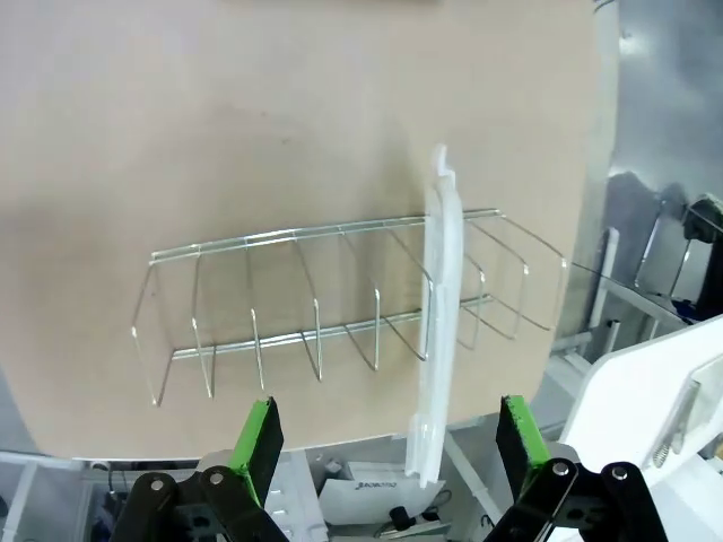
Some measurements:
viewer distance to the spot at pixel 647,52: 4.4 feet
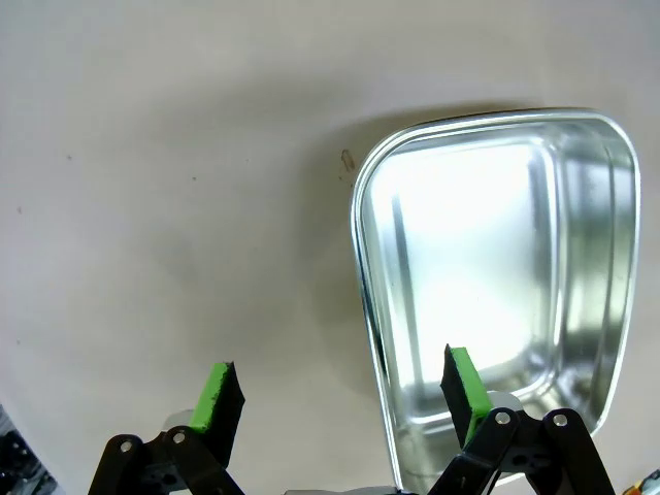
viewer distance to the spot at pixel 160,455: 0.3 feet
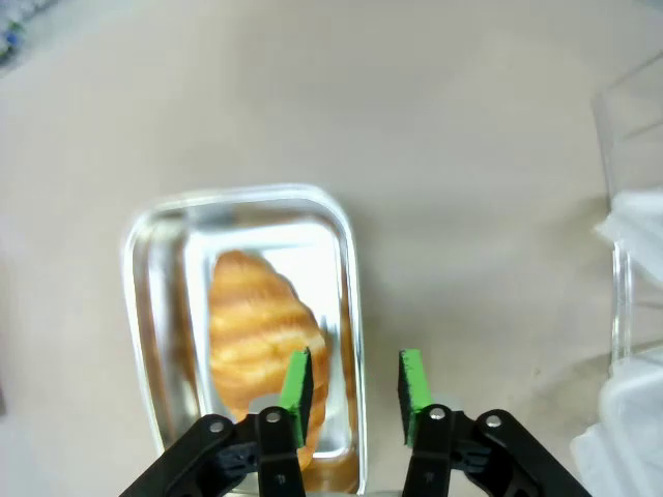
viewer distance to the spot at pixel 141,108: 0.8 feet
